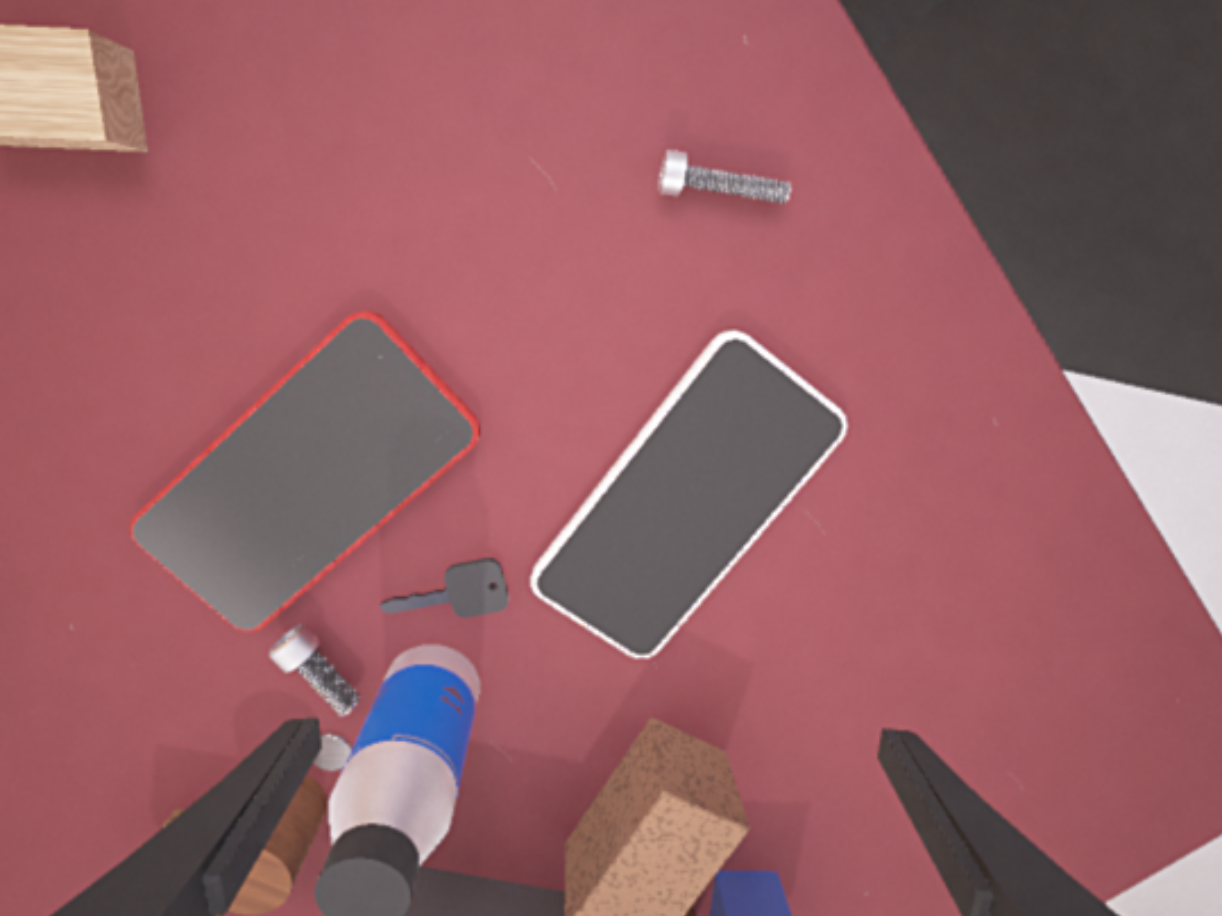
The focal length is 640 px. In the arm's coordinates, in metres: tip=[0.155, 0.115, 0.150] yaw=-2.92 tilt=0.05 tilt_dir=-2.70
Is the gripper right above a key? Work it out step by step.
Key: at (461, 590)
Going straight down, the gripper lands at: (582, 416)
Offset right in the image ≈ -0.055 m
Offset up in the image ≈ -0.080 m
Image right, in the arm's axes = (cos(yaw), sin(yaw)) = (cos(-2.92), sin(-2.92)) = (-0.976, -0.220)
Image up, in the arm's axes = (-sin(yaw), cos(yaw)) = (0.220, -0.976)
Move = offset right × image right + offset up × image up = -0.055 × (-0.976, -0.220) + (-0.080) × (0.220, -0.976) = (0.036, 0.090) m
New position = tip + move = (0.155, 0.115) + (0.036, 0.090) = (0.191, 0.205) m
Distance to move = √(0.036² + 0.090²) = 0.097 m
Lined up (within 0.02 m)? 0.097 ≥ 0.02, so no
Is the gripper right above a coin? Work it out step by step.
Coin: at (334, 753)
Going straight down, the gripper lands at: (582, 416)
Offset right in the image ≈ -0.120 m
Offset up in the image ≈ -0.168 m
Image right, in the arm's axes = (cos(yaw), sin(yaw)) = (cos(-2.92), sin(-2.92)) = (-0.976, -0.220)
Image up, in the arm's axes = (-sin(yaw), cos(yaw)) = (0.220, -0.976)
Move = offset right × image right + offset up × image up = -0.120 × (-0.976, -0.220) + (-0.168) × (0.220, -0.976) = (0.080, 0.190) m
New position = tip + move = (0.155, 0.115) + (0.080, 0.190) = (0.235, 0.305) m
Distance to move = √(0.080² + 0.190²) = 0.206 m
Lined up (within 0.02 m)? 0.206 ≥ 0.02, so no
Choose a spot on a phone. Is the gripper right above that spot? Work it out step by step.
Phone: at (688, 495)
Going straight down, the gripper lands at: (582, 416)
Offset right in the image ≈ 0.045 m
Offset up in the image ≈ -0.033 m
Image right, in the arm's axes = (cos(yaw), sin(yaw)) = (cos(-2.92), sin(-2.92)) = (-0.976, -0.220)
Image up, in the arm's axes = (-sin(yaw), cos(yaw)) = (0.220, -0.976)
Move = offset right × image right + offset up × image up = 0.045 × (-0.976, -0.220) + (-0.033) × (0.220, -0.976) = (-0.051, 0.022) m
New position = tip + move = (0.155, 0.115) + (-0.051, 0.022) = (0.104, 0.137) m
Distance to move = √((-0.051)² + 0.022²) = 0.056 m
Lined up (within 0.02 m)? 0.056 ≥ 0.02, so no
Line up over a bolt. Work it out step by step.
Bolt: at (717, 180)
Going straight down, the gripper lands at: (582, 416)
Offset right in the image ≈ 0.049 m
Offset up in the image ≈ 0.093 m
Image right, in the arm's axes = (cos(yaw), sin(yaw)) = (cos(-2.92), sin(-2.92)) = (-0.976, -0.220)
Image up, in the arm's axes = (-sin(yaw), cos(yaw)) = (0.220, -0.976)
Move = offset right × image right + offset up × image up = 0.049 × (-0.976, -0.220) + 0.093 × (0.220, -0.976) = (-0.027, -0.102) m
New position = tip + move = (0.155, 0.115) + (-0.027, -0.102) = (0.128, 0.013) m
Distance to move = √((-0.027)² + (-0.102)²) = 0.106 m
Lined up to begin with (within 0.02 m)? 0.106 ≥ 0.02, so no
